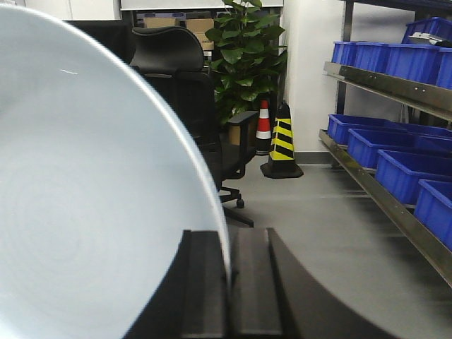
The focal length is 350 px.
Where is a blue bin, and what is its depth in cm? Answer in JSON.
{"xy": [414, 63], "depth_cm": 151.7}
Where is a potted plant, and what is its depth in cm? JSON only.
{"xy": [248, 63], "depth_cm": 312.7}
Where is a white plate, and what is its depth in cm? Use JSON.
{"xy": [106, 179], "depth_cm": 14.6}
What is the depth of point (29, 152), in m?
0.156
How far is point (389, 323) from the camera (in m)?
1.408
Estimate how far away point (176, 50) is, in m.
1.584
